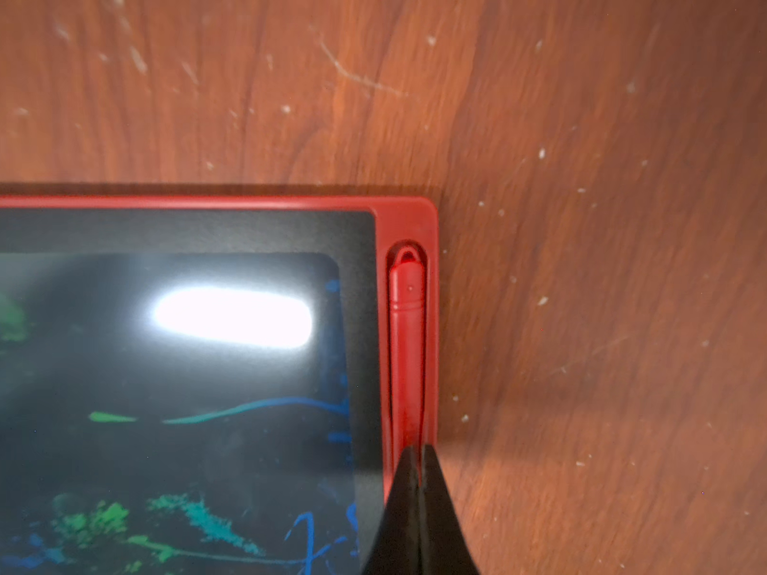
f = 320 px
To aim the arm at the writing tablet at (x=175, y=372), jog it 7 cm left and 3 cm up.
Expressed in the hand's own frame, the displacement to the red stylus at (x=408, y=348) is 0 cm left, 4 cm up and 1 cm forward.
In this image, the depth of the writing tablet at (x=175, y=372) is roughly 9 cm.
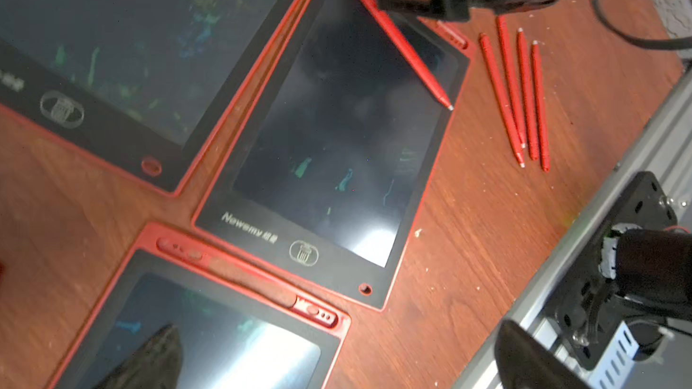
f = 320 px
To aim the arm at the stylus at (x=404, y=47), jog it 5 cm right and 4 cm up.
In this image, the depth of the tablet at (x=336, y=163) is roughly 22 cm.
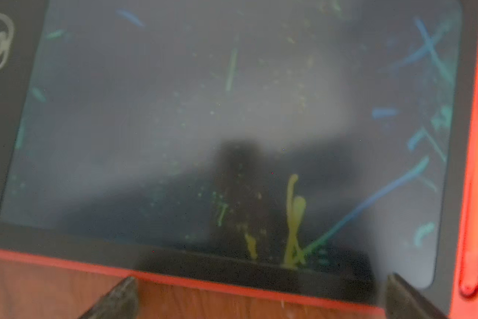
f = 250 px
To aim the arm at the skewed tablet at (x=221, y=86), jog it 2 cm left and 6 cm up.
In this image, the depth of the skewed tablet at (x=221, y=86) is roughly 10 cm.
